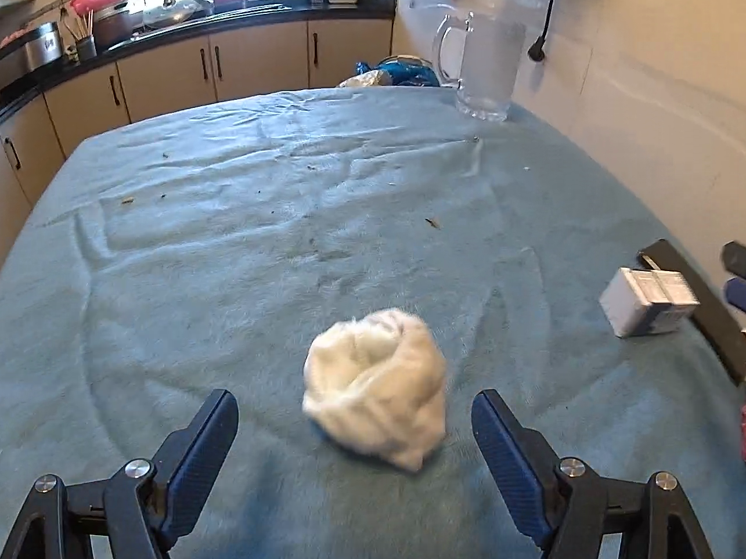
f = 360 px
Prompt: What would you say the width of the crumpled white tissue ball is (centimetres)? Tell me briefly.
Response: 5.7 cm, roughly.

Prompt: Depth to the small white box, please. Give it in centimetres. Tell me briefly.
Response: 16.9 cm from the camera.

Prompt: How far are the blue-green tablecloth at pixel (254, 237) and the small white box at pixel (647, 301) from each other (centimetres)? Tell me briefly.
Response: 26.7 cm or so.

